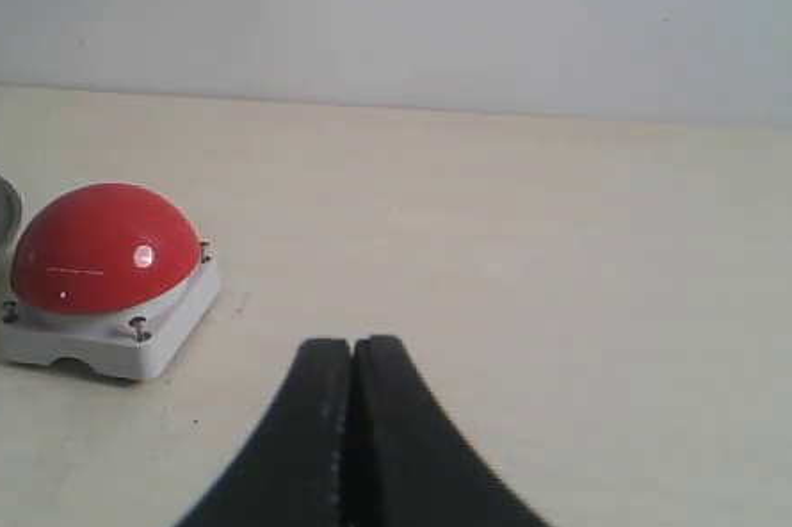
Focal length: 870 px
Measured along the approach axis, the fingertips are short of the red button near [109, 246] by 10.6 in.
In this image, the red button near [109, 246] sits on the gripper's left.
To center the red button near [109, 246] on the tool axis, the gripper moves 4.2 in to the left and 4.2 in down.
